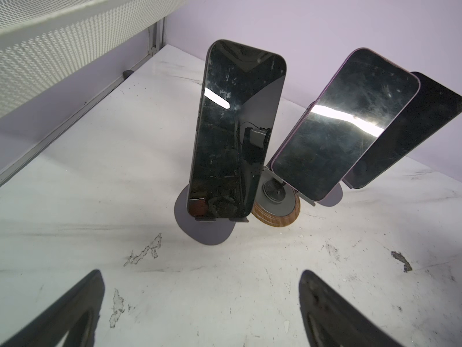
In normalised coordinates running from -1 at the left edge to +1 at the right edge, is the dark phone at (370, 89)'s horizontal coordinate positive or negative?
Positive

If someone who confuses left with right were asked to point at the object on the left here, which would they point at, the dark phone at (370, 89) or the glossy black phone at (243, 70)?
The dark phone

